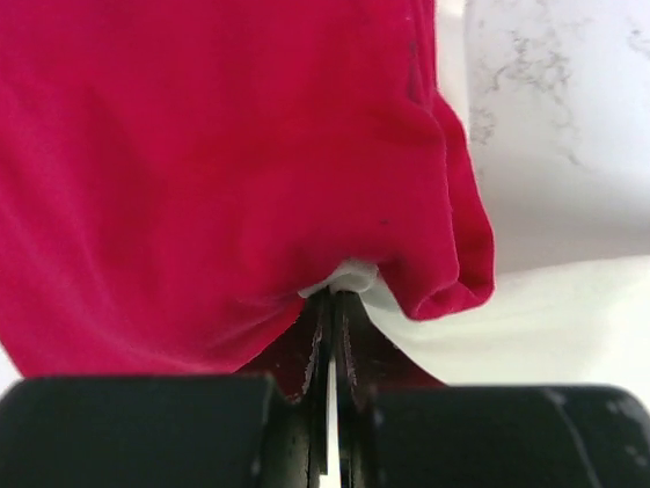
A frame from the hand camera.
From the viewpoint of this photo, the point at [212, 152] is 17 cm away.
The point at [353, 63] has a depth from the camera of 17 cm.
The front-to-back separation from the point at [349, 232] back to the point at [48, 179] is 3 cm.
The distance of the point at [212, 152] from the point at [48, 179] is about 7 cm.
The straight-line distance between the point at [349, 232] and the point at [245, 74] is 7 cm.
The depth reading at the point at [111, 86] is 18 cm.
